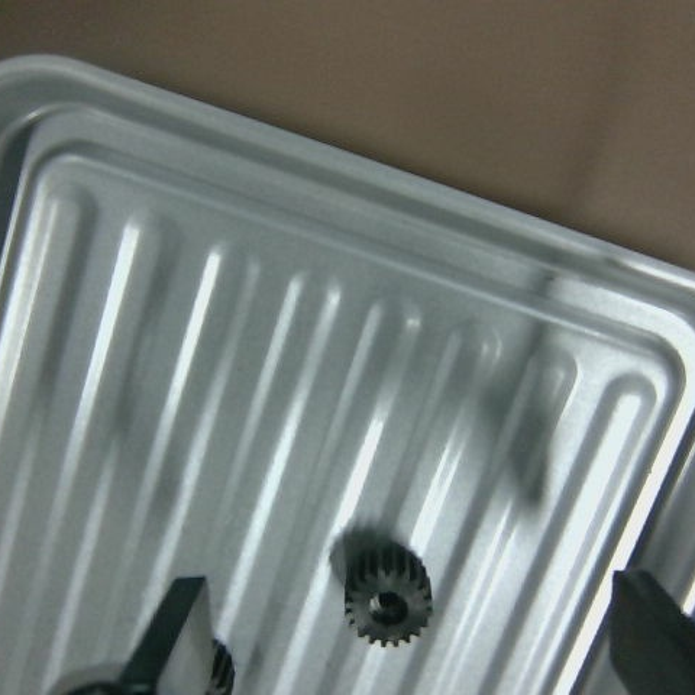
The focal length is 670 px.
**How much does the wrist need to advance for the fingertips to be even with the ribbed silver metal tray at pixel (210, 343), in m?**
0.012 meters

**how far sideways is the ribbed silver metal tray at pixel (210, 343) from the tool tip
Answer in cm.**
4.8 centimeters to the left

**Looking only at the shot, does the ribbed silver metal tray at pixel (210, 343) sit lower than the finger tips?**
no

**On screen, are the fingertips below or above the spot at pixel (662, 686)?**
above

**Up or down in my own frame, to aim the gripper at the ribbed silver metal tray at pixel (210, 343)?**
up

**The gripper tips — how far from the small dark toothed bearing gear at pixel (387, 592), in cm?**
0.6 centimeters

